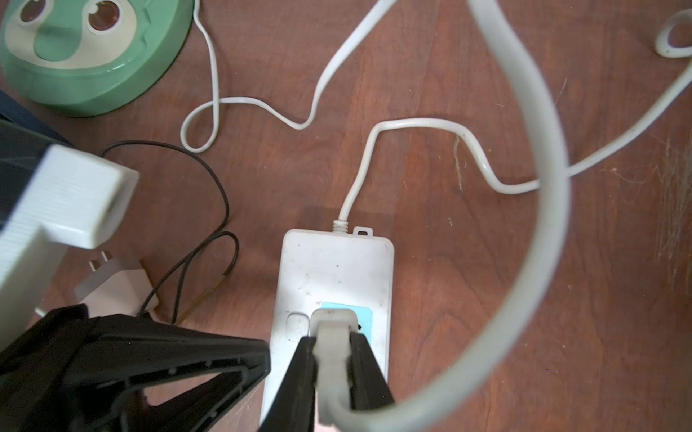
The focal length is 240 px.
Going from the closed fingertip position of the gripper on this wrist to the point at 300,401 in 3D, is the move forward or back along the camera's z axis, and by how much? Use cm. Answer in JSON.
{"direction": "back", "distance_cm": 3.1}

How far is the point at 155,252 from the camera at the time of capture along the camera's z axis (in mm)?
216

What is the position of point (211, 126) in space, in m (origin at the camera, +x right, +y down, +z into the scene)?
(-0.122, -0.079, 0.232)

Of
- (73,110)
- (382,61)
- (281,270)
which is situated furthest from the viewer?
(73,110)

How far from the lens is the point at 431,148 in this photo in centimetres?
20.3

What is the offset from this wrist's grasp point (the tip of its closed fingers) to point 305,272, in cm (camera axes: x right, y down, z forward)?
(-2.2, -1.6, 6.2)

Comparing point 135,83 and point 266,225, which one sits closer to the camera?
point 266,225

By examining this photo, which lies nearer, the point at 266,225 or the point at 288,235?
the point at 288,235

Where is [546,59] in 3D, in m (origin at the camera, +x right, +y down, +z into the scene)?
(0.176, -0.122, 0.203)

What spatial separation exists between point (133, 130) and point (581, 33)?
1.364 feet

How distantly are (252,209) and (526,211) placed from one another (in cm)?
22.1

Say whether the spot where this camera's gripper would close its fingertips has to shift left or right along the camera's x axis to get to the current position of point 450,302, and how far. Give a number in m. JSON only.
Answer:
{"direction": "right", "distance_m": 0.083}

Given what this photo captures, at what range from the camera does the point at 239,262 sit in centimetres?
20.5

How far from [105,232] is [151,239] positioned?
14.9cm

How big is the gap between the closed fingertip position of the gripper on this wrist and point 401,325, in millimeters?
101

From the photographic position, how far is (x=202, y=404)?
122mm

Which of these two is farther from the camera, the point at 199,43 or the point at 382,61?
the point at 199,43

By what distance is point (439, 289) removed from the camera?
0.599 ft

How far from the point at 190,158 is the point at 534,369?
0.319 m

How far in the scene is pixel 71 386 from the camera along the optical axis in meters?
0.085

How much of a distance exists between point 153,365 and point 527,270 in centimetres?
22.4

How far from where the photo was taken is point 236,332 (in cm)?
19.4

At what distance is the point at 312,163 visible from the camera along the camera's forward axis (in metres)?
0.213

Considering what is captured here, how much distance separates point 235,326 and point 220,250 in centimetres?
6.0

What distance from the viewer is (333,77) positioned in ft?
0.737

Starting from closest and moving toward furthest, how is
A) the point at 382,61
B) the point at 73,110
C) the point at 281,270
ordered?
the point at 281,270 < the point at 382,61 < the point at 73,110

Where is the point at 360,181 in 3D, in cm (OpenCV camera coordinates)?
(1.7, -2.5, 19.4)
